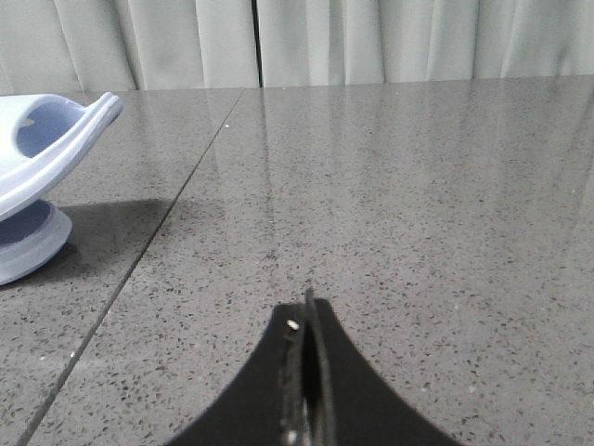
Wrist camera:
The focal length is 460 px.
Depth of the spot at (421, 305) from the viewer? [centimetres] 24.1 centimeters
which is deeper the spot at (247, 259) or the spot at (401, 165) the spot at (401, 165)
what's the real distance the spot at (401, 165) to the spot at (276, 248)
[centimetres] 17.1 centimeters
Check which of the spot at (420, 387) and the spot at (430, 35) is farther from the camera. the spot at (430, 35)
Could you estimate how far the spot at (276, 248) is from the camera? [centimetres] 29.6 centimeters
